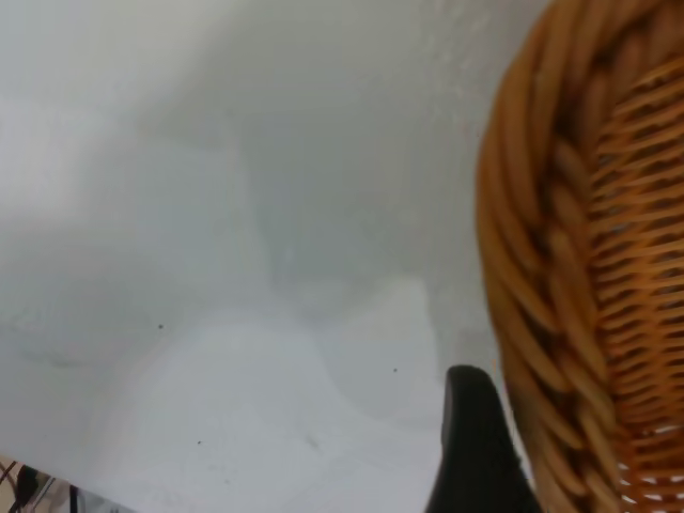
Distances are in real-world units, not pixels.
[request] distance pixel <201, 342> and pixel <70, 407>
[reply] 2 in
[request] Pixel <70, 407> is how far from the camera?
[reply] 9 in
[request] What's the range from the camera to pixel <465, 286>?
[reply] 8 in
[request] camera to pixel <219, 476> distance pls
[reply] 9 in
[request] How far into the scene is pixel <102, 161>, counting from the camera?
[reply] 7 in
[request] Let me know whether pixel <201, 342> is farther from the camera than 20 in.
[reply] No
